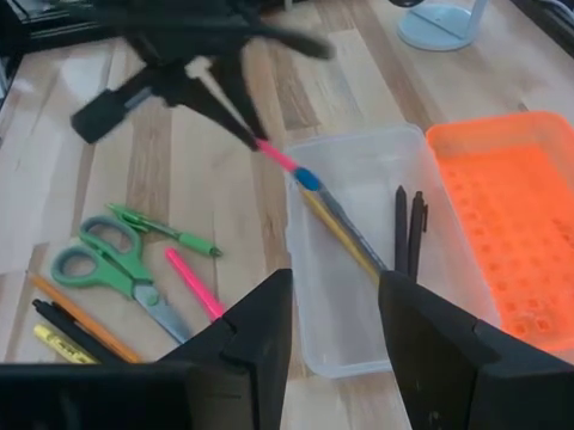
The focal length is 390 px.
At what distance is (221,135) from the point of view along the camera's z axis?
44.5 cm

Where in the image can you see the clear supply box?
[353,257]

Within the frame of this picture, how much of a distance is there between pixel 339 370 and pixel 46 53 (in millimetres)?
637

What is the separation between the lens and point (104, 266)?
347 millimetres

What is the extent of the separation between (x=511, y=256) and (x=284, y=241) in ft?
0.626

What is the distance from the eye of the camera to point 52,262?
368mm

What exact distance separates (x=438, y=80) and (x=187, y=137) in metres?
0.303

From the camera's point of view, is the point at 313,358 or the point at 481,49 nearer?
the point at 313,358

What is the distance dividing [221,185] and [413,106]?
0.232 metres

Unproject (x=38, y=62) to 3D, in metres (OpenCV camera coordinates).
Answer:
(-0.369, -0.227, 0.589)

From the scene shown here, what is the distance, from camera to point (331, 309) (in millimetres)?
304

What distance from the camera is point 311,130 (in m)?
0.432

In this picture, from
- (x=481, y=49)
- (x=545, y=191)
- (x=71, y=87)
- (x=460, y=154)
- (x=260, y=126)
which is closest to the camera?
(x=260, y=126)

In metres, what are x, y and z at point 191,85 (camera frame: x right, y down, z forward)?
(-0.065, -0.089, 0.270)

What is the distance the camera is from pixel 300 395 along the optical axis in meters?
0.273

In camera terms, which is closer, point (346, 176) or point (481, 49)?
point (346, 176)

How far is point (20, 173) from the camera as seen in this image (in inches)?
17.61

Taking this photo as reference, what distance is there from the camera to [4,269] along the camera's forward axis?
0.370 metres
